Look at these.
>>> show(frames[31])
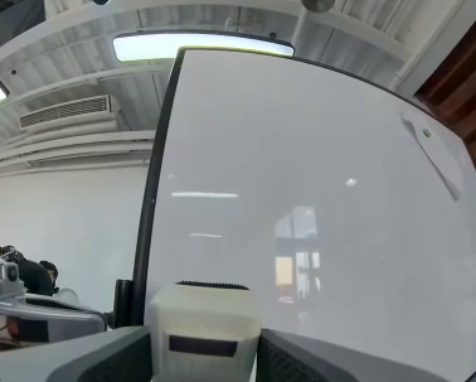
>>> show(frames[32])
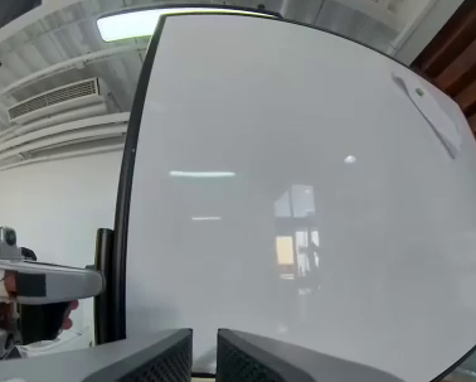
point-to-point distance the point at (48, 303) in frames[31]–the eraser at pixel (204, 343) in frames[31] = 7 inches.
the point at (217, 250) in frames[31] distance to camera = 10 inches.
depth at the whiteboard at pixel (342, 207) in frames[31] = 12 inches.
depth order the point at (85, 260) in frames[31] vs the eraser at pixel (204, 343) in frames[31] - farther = The point at (85, 260) in frames[31].
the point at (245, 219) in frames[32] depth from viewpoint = 10 inches.
